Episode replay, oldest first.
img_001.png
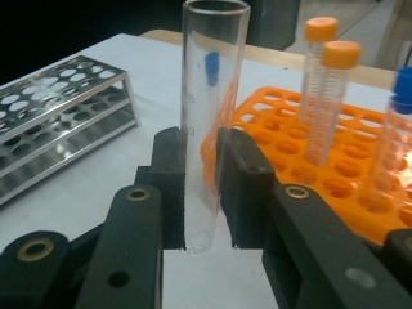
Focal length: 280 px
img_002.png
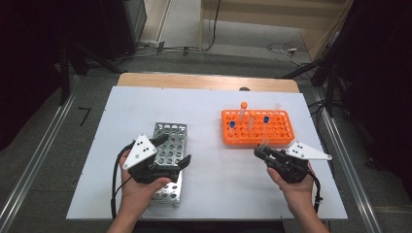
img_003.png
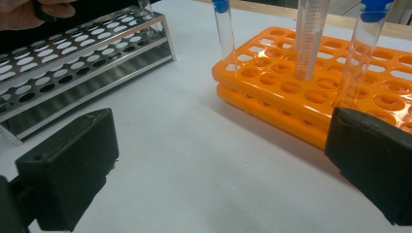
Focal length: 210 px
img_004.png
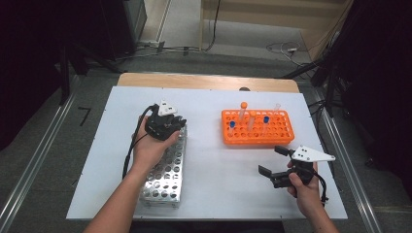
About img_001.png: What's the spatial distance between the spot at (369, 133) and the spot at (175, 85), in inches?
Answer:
10.6 inches.
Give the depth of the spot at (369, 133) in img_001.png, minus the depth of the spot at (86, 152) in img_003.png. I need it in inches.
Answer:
6.8 inches.
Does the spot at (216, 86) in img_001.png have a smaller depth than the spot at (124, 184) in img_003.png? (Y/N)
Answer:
Y.
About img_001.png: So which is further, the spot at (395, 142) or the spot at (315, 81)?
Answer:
The spot at (315, 81).
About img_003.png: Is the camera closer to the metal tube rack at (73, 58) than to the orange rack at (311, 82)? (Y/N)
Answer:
N.
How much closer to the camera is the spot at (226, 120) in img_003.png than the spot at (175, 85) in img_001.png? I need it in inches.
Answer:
7.2 inches.
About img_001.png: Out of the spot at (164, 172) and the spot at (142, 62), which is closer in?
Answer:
The spot at (164, 172).
